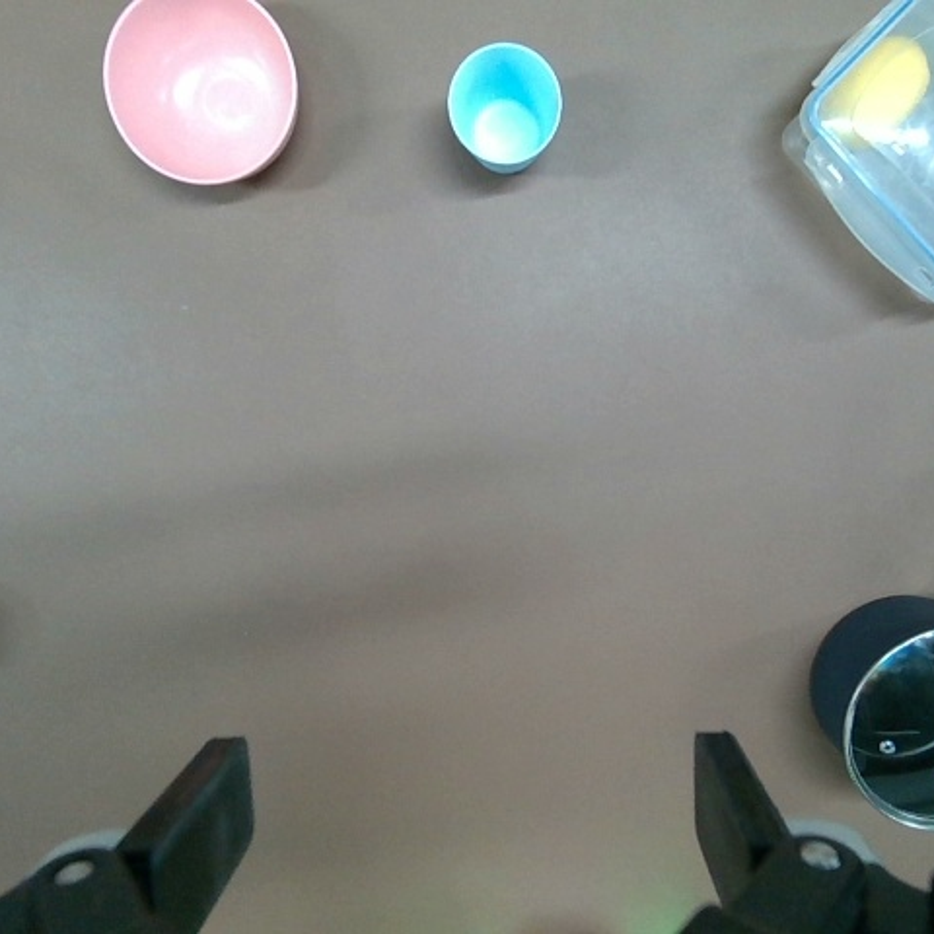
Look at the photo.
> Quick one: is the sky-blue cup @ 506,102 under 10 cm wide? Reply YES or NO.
YES
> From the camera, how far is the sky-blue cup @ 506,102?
I'd say 56.8 cm.
